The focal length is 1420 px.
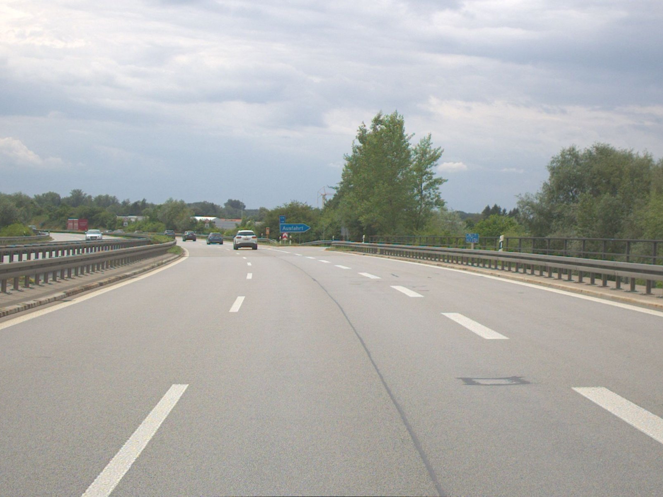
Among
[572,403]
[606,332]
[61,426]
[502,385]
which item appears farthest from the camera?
[606,332]

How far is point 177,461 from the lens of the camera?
9.40m

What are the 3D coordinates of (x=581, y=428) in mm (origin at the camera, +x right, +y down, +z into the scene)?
(1903, 1360, 10846)

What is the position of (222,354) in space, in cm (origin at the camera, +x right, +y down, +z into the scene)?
(-132, 128, 1717)

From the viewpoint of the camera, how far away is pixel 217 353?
17.3 m

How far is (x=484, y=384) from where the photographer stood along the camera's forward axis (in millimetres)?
13831

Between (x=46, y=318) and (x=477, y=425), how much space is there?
14.3 m

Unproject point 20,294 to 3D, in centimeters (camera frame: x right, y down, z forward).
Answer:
(-626, 92, 2847)

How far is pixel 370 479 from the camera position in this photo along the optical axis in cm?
869

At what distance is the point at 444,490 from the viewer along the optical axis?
8343 millimetres

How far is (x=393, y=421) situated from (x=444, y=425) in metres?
0.45

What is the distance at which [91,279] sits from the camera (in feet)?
123

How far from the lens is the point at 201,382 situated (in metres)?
14.1

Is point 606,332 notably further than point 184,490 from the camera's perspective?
Yes

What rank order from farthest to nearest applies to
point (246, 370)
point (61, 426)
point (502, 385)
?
point (246, 370), point (502, 385), point (61, 426)

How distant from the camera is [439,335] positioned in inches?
796

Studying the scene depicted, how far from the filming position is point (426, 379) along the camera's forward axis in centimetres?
1428

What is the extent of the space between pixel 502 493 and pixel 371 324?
14.4m

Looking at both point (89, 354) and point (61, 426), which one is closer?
point (61, 426)

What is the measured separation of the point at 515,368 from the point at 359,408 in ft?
12.7

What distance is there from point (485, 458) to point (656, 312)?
15.9 m

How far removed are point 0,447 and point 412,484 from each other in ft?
10.2

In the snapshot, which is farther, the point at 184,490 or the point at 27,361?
the point at 27,361
